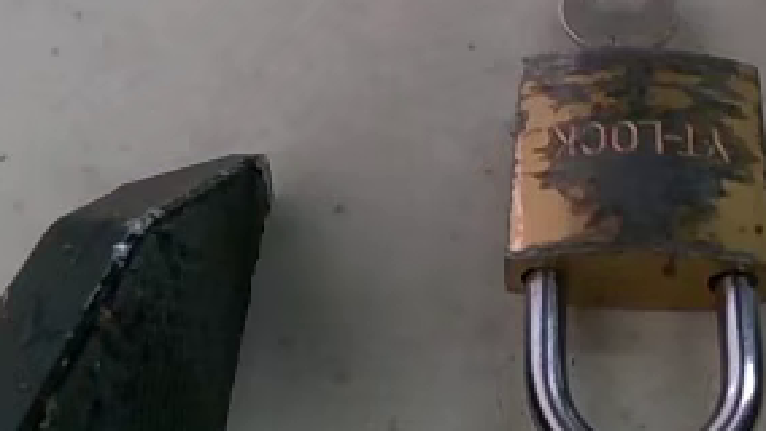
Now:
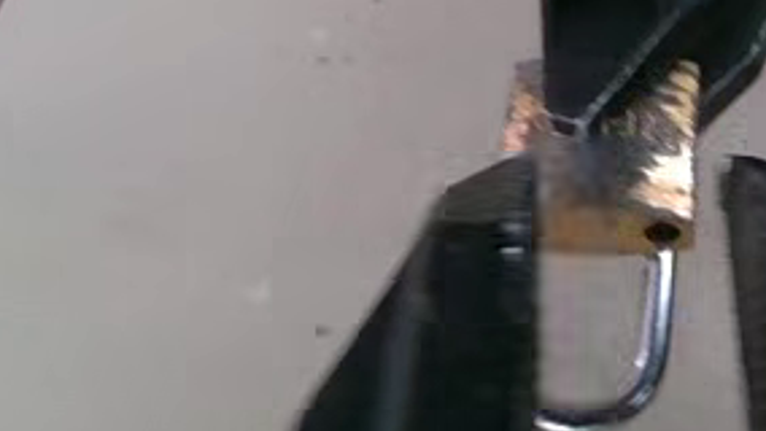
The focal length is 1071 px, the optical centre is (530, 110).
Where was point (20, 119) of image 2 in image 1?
out of view
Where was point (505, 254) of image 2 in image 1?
on the gripper
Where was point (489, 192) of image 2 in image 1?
on the gripper
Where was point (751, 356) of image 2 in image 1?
on the gripper
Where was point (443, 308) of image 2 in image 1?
on the gripper
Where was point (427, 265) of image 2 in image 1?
on the gripper
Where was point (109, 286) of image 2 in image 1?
out of view
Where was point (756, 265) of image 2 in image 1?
on the gripper
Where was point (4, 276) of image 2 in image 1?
out of view
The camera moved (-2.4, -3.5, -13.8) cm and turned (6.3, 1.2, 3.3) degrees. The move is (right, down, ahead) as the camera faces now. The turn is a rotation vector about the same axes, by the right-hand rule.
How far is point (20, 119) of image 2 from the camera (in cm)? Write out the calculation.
In image 1: out of view, so can't triangulate
Depth ≈ 29.4 cm
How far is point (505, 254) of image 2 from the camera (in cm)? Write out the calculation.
In image 1: it moves with the camera, so can't triangulate
Depth ≈ 8.0 cm
